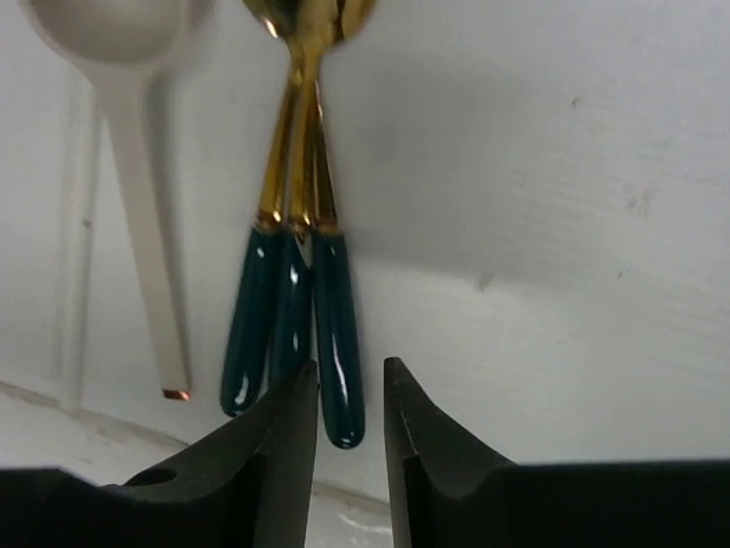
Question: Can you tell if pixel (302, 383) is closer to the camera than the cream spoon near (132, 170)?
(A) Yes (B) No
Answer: A

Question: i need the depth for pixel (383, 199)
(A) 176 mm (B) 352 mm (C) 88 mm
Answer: A

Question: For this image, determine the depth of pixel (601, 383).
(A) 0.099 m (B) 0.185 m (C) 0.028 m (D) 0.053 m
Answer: B

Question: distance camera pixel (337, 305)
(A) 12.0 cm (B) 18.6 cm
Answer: B

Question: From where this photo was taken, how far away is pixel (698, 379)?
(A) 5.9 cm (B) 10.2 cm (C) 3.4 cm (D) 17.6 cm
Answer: D

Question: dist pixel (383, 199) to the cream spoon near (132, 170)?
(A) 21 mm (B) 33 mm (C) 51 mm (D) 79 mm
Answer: D

